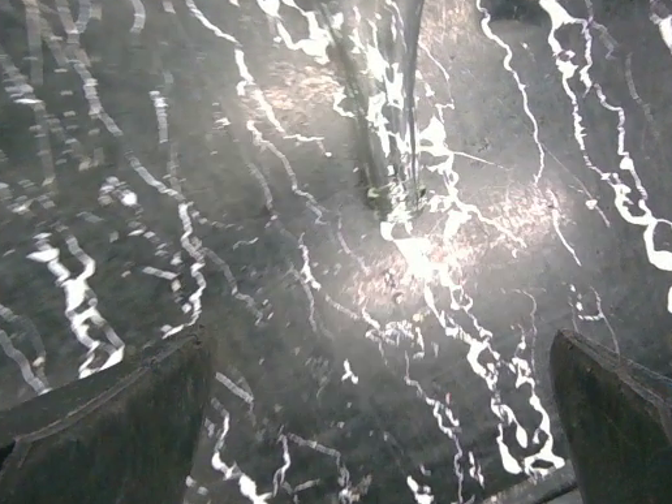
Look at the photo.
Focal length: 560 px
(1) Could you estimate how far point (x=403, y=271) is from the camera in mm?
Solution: 340 millimeters
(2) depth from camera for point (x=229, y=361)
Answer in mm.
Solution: 347 millimeters
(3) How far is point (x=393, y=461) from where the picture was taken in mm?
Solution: 366 millimeters
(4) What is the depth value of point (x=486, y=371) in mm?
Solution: 355 millimeters
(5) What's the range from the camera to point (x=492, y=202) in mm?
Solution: 334 millimeters
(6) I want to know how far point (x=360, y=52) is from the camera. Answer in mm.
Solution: 315 millimeters
